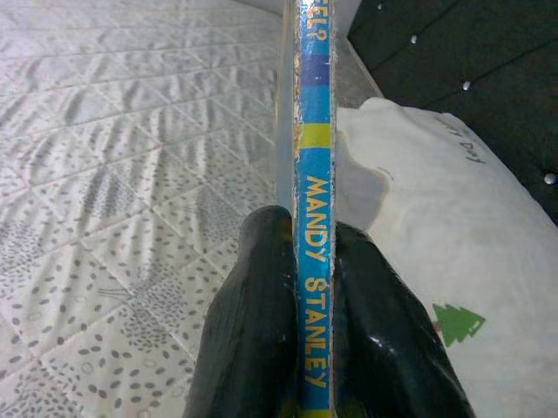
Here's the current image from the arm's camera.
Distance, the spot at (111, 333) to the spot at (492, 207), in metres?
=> 0.464m.
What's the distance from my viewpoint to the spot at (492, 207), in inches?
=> 17.5in.
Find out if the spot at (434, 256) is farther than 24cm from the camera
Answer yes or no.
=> Yes.
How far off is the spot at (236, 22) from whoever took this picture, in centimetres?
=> 104.5cm.
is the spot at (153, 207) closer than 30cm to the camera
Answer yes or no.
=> No.
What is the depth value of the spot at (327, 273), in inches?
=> 2.7in.
